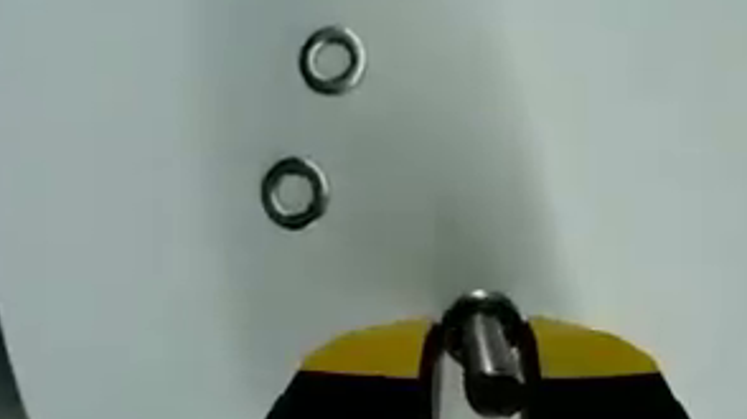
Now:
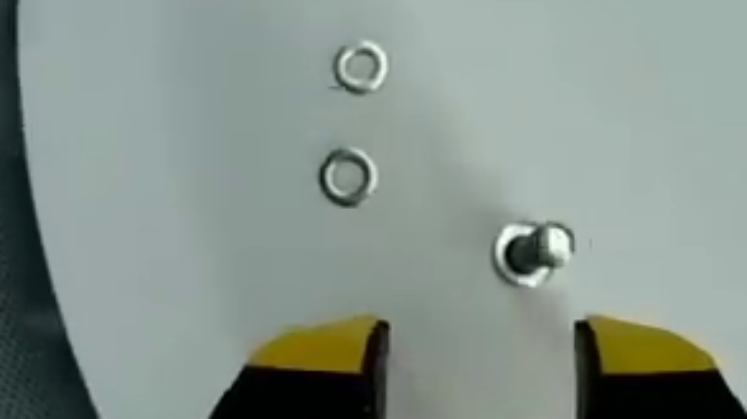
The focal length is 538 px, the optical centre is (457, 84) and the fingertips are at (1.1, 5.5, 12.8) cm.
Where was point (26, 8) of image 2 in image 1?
out of view
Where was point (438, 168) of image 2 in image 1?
[401, 201]
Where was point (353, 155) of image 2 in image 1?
[306, 167]
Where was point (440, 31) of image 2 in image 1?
[436, 29]
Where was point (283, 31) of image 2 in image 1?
[253, 1]
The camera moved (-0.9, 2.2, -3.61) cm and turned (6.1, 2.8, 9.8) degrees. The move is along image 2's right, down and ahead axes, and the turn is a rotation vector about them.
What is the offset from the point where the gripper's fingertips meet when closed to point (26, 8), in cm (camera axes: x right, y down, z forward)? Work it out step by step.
Same point in image 1: out of view, so can't triangulate
Depth by eye ≈ 20.1 cm
Right of the camera ≈ -21.4 cm
Down from the camera ≈ -3.8 cm
Offset = (right, down, depth) - fingertips = (-21.4, -3.8, 20.1) - (1.1, 5.5, 12.8) = (-22.5, -9.3, 7.3) cm
Between the fingers? no
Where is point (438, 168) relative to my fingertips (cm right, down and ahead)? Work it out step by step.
Same point in image 1: (401, 201)
Lens distortion: small
Without the rotation = (401, 201) rotated by (-6.1, -2.8, -9.8) degrees = (399, 274)
Shift in y = 274 - 168 = 106 px
Pixels from centre = 274 - 84 = 190 px
Depth = (focal length × move down - pixels from centre × move ahead) / shift = (538 × 2.2 - 190 × (-3.61)) / 106 = (1183.6 - (-685.9)) / 106 = 1869.5 / 106 = 17.6 cm
Right of the camera = (x - centre x) × depth / focal length = (438 - 457) × 17.6 / 538 = -0.6 cm
Down from the camera = (y - centre y) × depth / focal length = (168 - 84) × 17.6 / 538 = 2.7 cm
Offset = (right, down, depth) - fingertips = (-0.6, 2.7, 17.6) - (1.1, 5.5, 12.8) = (-1.7, -2.8, 4.8) cm
Between the fingers? no
